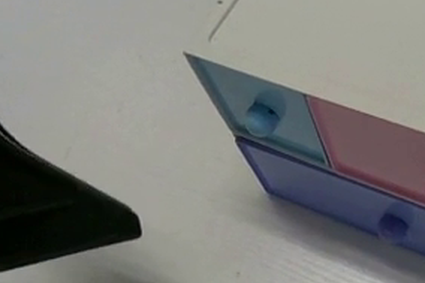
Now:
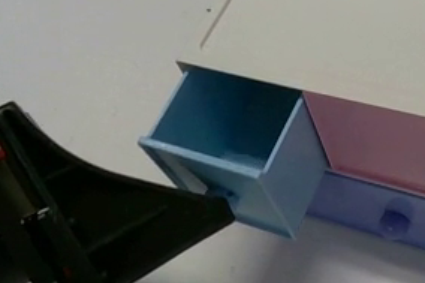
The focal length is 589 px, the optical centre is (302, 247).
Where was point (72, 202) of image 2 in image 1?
moved
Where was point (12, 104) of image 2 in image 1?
moved
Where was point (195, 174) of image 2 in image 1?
moved
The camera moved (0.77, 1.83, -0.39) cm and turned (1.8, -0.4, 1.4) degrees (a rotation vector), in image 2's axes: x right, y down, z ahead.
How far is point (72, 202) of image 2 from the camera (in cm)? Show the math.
In image 1: it moved, so can't triangulate
Depth ≈ 28.2 cm
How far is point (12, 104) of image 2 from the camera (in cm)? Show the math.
In image 1: it moved, so can't triangulate
Depth ≈ 26.3 cm
